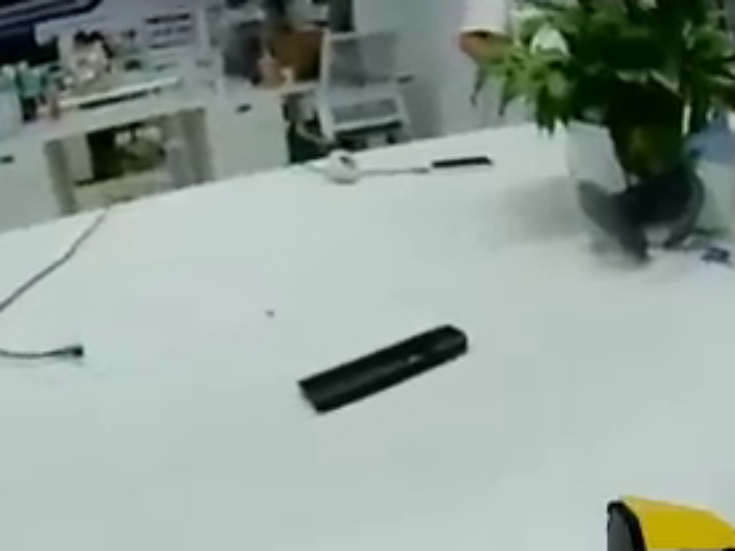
Depth to pixel (483, 488), please. I need it in centimetres.
34.2
Could you work out the distance between pixel (94, 400) and pixel (483, 488), in centimetres?
32.8
Pixel (94, 400) vs pixel (110, 475): is the first one nearer the camera? Return a boolean.
false
What's the length of the vector from pixel (733, 427) to pixel (272, 368), in centimetres?
38.3
Of pixel (182, 107) and pixel (733, 427), which lies nearer to the camera?
pixel (733, 427)
